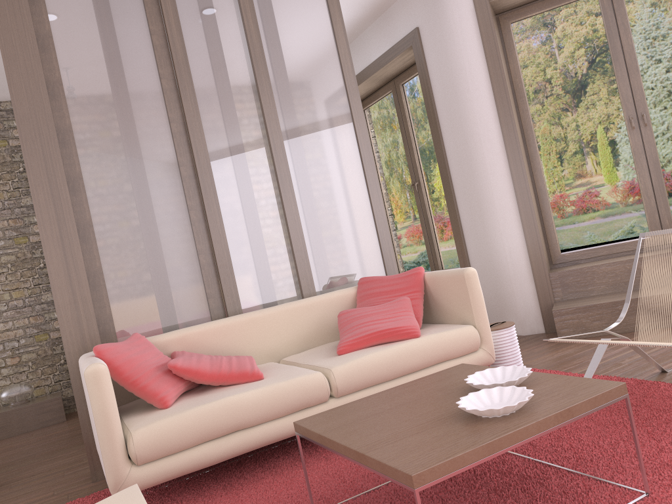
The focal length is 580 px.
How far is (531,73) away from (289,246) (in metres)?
2.68

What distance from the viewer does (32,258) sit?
19.3 ft

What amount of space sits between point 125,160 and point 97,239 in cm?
54

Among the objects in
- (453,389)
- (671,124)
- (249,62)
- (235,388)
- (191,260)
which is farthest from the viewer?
(671,124)

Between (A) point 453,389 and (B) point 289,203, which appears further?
(B) point 289,203

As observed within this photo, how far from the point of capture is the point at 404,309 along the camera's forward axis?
3.53 metres

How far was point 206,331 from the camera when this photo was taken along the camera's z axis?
11.5ft

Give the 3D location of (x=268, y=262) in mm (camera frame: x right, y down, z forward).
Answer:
(-468, 75, 4046)

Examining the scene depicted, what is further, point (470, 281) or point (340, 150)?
point (340, 150)

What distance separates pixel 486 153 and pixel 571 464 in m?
3.13

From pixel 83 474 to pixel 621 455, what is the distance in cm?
304

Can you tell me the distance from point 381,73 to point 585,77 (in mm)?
2072

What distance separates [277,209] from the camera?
4.11m

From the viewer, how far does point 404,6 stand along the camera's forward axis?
5.46m

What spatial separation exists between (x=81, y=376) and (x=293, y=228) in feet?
5.47

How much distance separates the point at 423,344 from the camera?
10.6 feet

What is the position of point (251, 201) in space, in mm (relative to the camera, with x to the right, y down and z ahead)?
(-589, -348, 4032)

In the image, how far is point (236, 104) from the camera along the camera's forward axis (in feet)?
13.3

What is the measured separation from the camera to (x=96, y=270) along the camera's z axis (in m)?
3.59

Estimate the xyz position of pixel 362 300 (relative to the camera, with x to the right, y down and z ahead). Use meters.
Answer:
(0.18, 0.32, 3.87)

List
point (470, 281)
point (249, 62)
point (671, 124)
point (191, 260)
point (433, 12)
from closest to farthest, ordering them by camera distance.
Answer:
point (470, 281) < point (191, 260) < point (249, 62) < point (671, 124) < point (433, 12)

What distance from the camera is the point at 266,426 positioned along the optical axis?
111 inches
